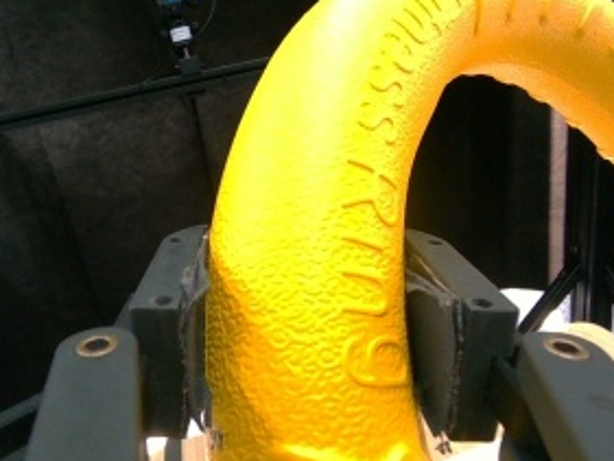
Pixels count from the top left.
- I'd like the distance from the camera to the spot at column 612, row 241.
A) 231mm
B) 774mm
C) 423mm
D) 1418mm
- D
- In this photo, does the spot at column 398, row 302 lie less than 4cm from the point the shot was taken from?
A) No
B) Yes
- A
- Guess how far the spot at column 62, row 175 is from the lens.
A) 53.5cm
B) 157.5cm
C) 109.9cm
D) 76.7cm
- C
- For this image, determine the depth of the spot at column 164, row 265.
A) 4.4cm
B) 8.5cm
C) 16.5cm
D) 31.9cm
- B
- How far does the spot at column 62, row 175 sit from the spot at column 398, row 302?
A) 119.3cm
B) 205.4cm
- A
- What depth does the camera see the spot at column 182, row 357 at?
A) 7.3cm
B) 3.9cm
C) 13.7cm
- A
